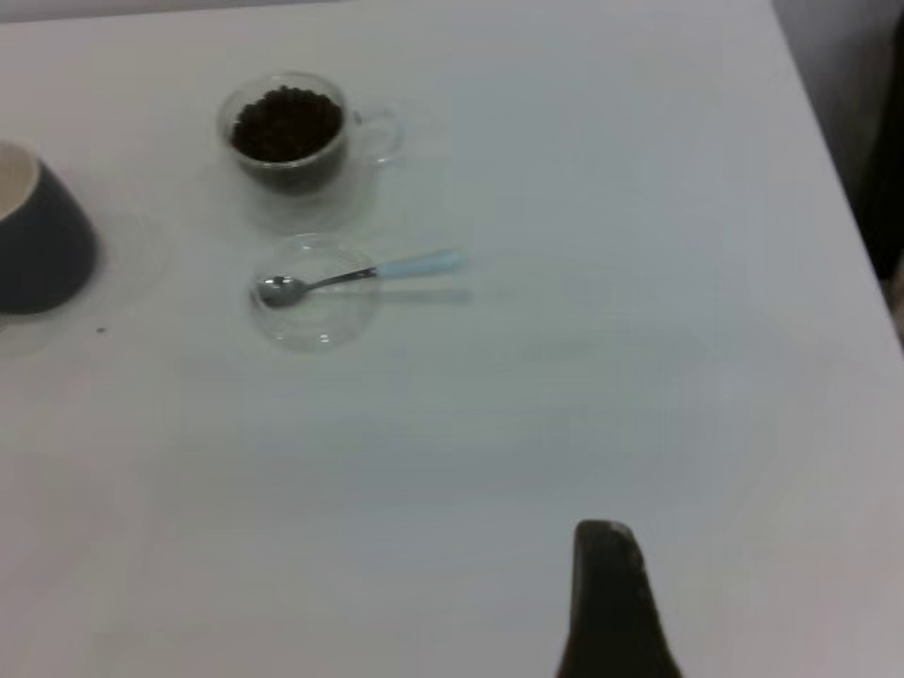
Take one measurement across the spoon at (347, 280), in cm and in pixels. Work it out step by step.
True size ≈ 14.0 cm
Edge pixels: (259, 294), (466, 263)
Apparent size = √((466 - 259)² + (294 - 263)²) = 209 px
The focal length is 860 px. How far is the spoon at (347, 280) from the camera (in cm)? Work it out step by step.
Depth = focal length · true size / apparent size = 860 · 14.0 / 209 = 57.6 cm
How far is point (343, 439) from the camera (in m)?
0.518
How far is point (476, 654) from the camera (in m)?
0.449
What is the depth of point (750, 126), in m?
0.639
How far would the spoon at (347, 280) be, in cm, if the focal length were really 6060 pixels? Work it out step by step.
Depth = focal length · true size / apparent size = 6060 · 14.0 / 209 = 405.9 cm
